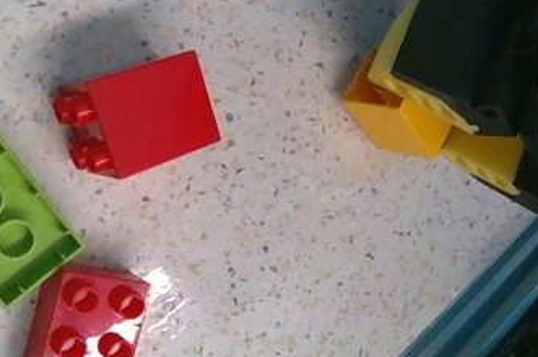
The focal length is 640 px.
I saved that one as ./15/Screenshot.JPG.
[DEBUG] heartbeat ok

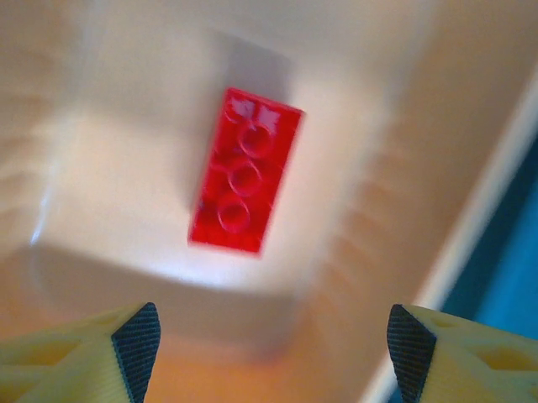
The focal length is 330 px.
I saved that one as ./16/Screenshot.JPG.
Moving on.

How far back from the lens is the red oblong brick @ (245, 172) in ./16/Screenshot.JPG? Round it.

5 inches

